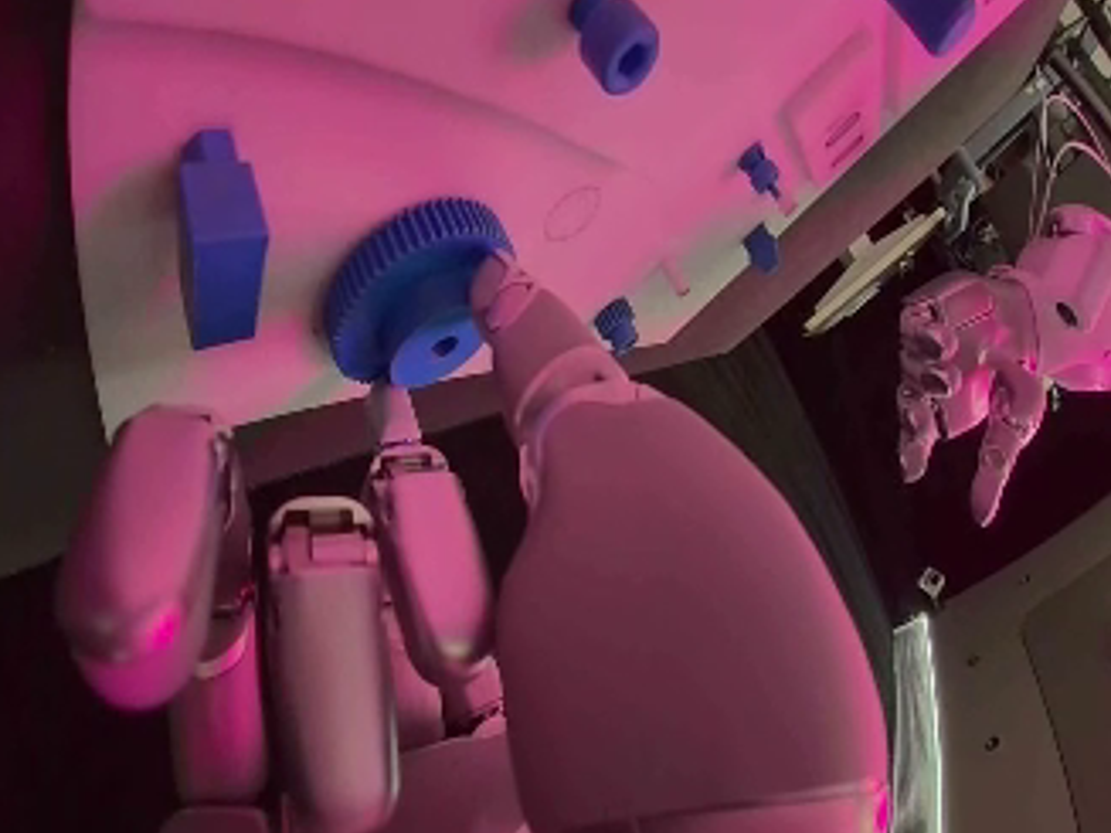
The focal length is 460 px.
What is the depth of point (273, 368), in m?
0.130
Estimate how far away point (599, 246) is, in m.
0.181
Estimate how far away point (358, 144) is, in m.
0.085
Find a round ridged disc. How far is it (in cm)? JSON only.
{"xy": [416, 290], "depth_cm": 11.4}
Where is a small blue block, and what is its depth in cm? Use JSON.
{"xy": [222, 232], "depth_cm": 5.6}
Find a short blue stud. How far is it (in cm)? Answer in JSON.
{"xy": [609, 35], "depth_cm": 6.1}
